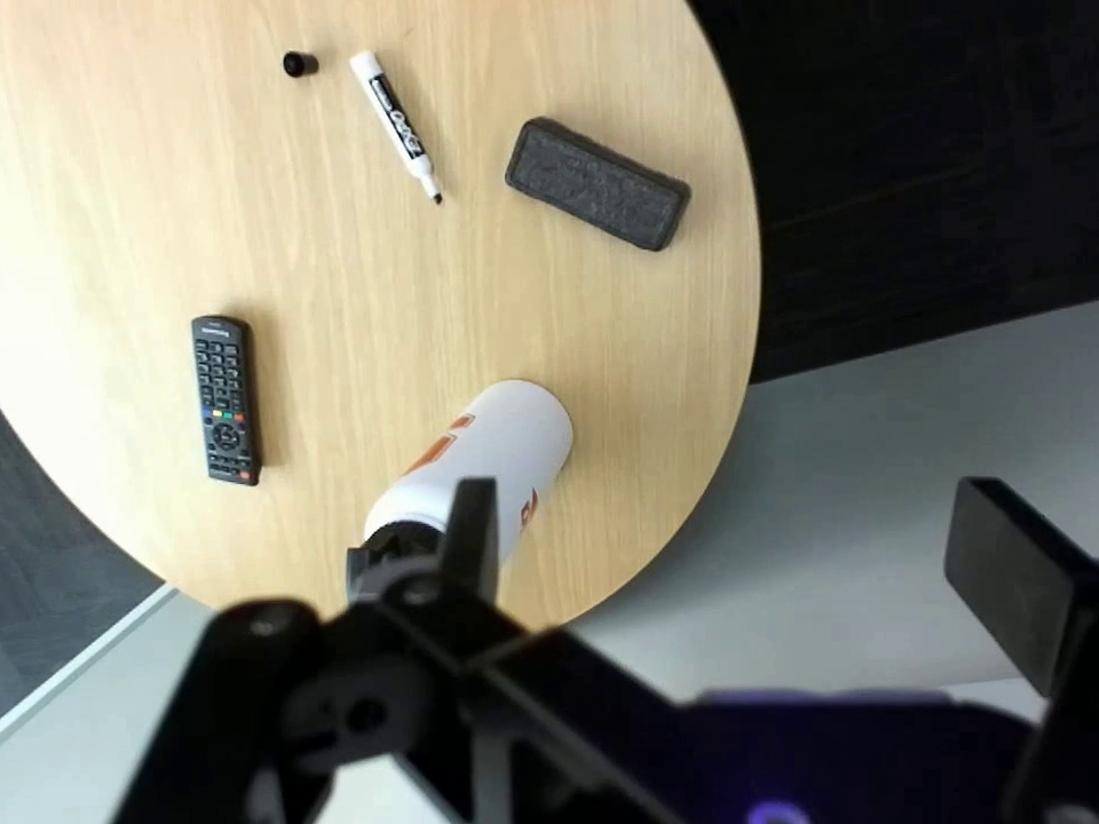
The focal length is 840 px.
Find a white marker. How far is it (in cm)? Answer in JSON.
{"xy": [400, 124], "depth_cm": 62.9}
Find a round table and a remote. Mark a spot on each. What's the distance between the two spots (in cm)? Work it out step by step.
Round table: at (87, 195), depth ≈ 72.4 cm
Remote: at (226, 398), depth ≈ 74.1 cm
Difference across the image ≈ 20.8 cm
Depth difference = 74.1 - 72.4 = 1.7 cm
Distance = √(difference across the image² + depth difference²) = √(20.8² + 1.7²) = 20.9 cm
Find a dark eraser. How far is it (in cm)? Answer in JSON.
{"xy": [599, 182], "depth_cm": 59.1}
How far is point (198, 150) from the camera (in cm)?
68.2
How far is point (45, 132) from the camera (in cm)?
71.3
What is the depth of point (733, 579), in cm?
84.7
